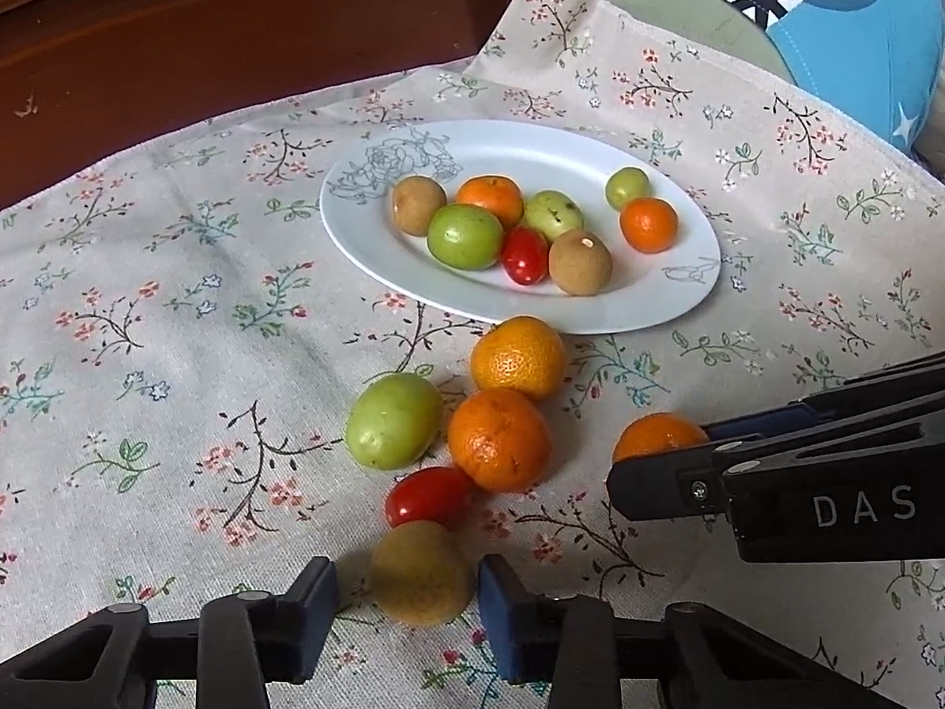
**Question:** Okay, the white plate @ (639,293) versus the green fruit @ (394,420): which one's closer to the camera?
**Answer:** the green fruit

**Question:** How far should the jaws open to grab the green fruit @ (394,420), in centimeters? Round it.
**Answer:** about 3 cm

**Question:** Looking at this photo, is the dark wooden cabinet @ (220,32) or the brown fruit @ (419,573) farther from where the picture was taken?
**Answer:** the dark wooden cabinet

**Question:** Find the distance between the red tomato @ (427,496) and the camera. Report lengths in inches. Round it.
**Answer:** about 7 in

